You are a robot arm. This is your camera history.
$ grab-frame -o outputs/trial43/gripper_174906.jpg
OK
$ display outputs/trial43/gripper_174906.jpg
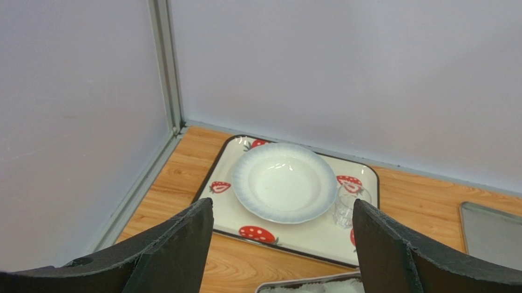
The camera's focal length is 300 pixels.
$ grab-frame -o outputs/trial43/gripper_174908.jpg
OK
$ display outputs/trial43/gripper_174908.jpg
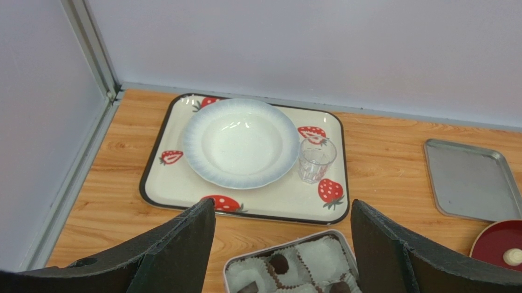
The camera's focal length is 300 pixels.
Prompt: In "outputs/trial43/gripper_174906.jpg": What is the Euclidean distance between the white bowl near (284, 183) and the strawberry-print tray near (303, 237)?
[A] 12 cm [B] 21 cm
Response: A

